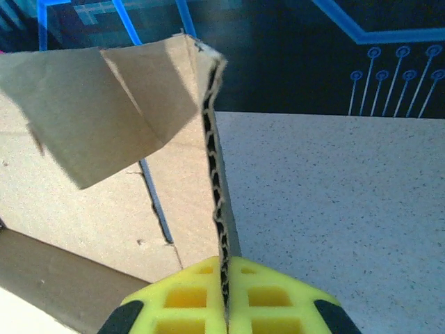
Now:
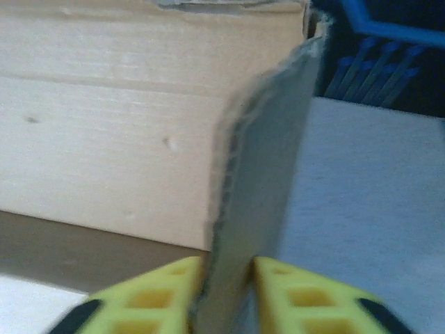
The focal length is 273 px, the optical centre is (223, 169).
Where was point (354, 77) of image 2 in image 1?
[374, 90]
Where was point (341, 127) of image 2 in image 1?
[367, 145]
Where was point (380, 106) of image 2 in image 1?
[418, 116]
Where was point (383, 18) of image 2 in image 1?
[382, 26]
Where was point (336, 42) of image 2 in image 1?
[340, 60]
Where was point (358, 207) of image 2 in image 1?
[382, 233]
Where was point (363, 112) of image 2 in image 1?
[396, 125]
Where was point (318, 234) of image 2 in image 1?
[331, 263]
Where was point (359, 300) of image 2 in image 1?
on the gripper
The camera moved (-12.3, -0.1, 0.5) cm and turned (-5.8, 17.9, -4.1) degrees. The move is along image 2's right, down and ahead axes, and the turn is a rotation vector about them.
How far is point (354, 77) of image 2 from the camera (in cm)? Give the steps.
In image 1: (374, 90)
Lens distortion: small
Corrected for the turn = (374, 90) rotated by (5.8, -17.9, 4.1) degrees = (285, 77)
Parallax in x = 285 - 354 = -69 px
Pixels from centre = 285 - 223 = 62 px
Depth = (focal length * move right - pixels from centre * move ahead) / parallax = (273 * (-12.3) - 62 * 0.5) / (-69) = (-3357.9 - 31) / (-69) = -3388.9 / (-69) = 49.1 cm
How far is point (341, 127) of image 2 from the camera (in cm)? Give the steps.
In image 1: (367, 145)
Lens distortion: small
Corrected for the turn = (367, 145) rotated by (5.8, -17.9, 4.1) degrees = (274, 127)
Parallax in x = 274 - 341 = -67 px
Pixels from centre = 274 - 223 = 51 px
Depth = (focal length * move right - pixels from centre * move ahead) / parallax = (273 * (-12.3) - 51 * 0.5) / (-67) = (-3357.9 - 25.5) / (-67) = -3383.4 / (-67) = 50.5 cm
